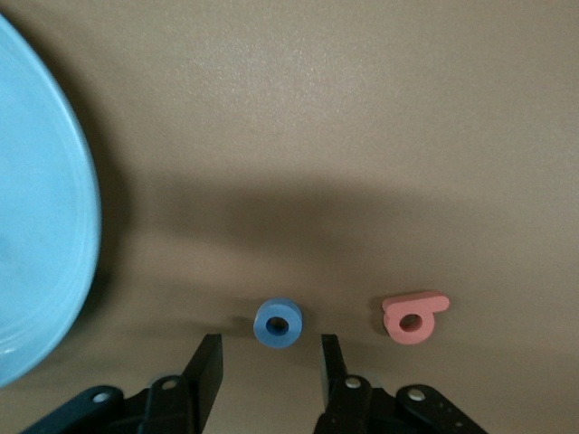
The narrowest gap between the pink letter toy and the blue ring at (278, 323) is 4.1 cm.
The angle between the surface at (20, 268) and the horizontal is 6 deg.
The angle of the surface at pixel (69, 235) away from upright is 62 deg.
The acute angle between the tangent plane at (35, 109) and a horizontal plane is 25 deg.
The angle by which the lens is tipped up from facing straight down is 12 deg.
